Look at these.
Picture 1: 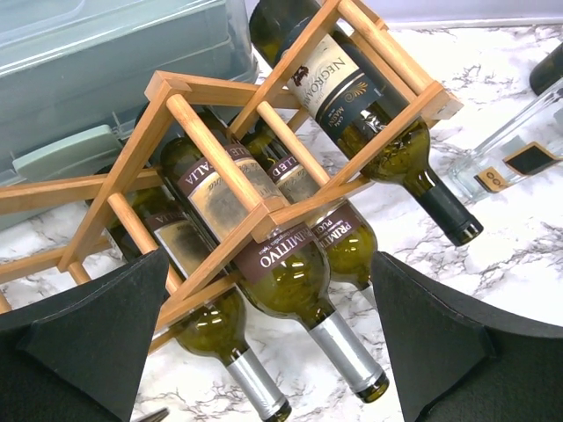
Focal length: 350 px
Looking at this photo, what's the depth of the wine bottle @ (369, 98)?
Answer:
0.296 m
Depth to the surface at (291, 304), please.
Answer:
0.258 m
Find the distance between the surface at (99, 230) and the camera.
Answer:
0.309 m
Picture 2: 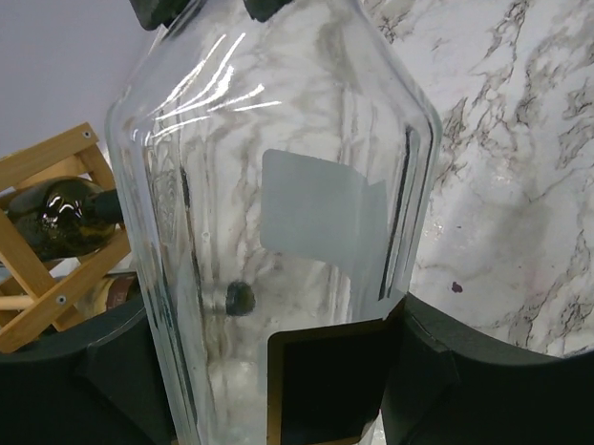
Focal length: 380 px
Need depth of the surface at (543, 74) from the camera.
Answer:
0.311 m
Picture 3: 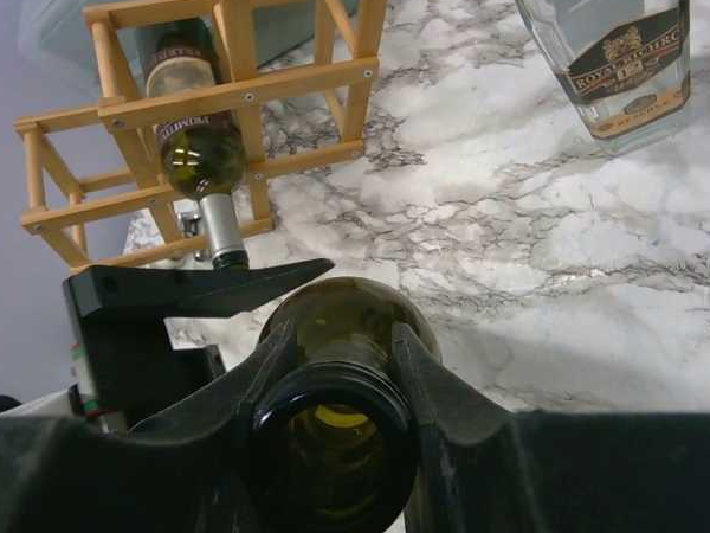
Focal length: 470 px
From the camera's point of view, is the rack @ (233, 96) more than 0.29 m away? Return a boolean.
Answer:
true
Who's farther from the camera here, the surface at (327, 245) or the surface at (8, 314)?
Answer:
the surface at (8, 314)
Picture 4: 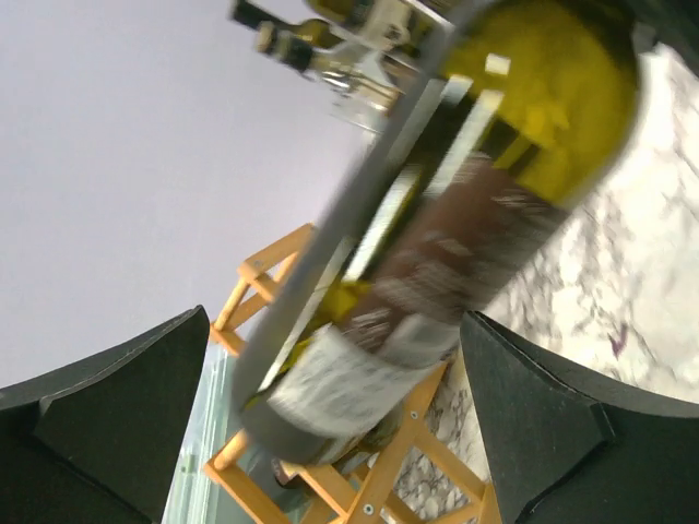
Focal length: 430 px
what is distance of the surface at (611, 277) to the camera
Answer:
0.355 m
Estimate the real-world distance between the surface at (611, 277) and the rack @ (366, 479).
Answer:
0.260 m
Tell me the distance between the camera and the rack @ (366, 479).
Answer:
0.335 m
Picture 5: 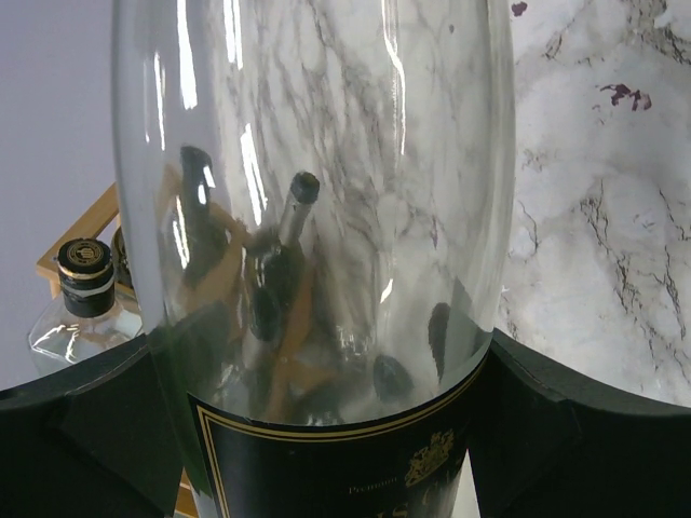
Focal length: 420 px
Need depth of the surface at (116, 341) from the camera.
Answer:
0.308 m
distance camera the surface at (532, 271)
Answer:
0.269 m
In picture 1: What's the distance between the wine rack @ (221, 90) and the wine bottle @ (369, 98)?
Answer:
0.126 m
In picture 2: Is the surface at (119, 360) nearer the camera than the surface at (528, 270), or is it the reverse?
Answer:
the surface at (119, 360)
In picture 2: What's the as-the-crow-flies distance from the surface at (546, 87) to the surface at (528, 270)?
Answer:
0.153 m
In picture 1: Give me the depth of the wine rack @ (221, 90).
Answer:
0.268 m
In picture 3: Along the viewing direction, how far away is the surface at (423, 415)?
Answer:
0.084 m
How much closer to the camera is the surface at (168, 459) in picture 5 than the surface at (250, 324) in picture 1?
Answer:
0.299 m
